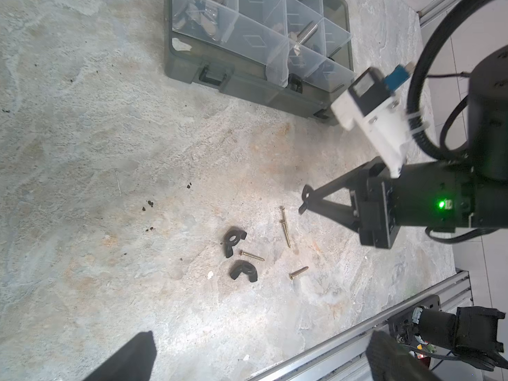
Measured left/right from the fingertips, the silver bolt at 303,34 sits 7 cm to the right.
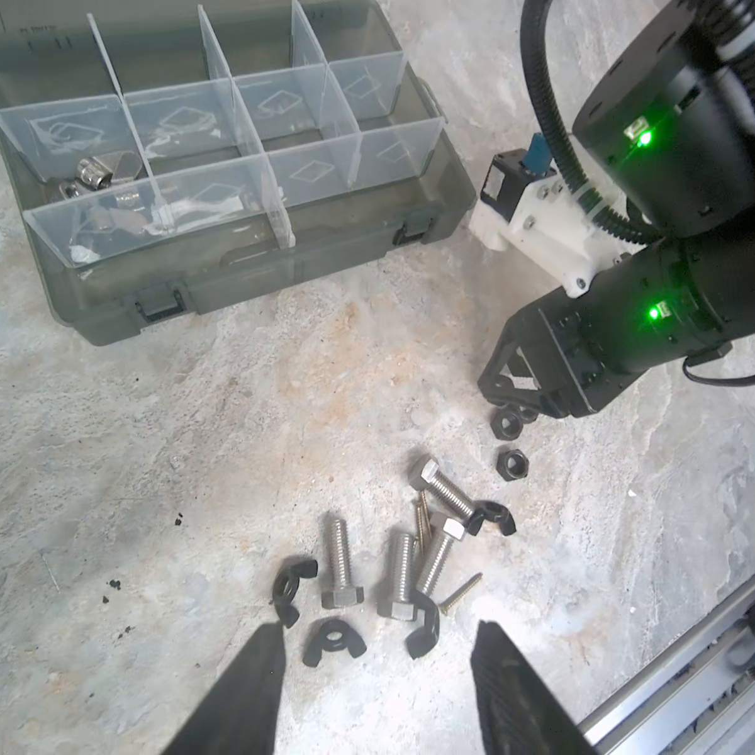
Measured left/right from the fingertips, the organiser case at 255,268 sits 8 cm to the left.
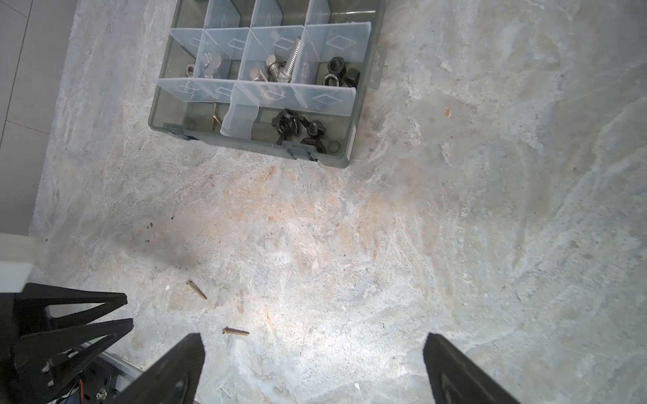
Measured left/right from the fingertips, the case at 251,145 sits 7 cm to the left.
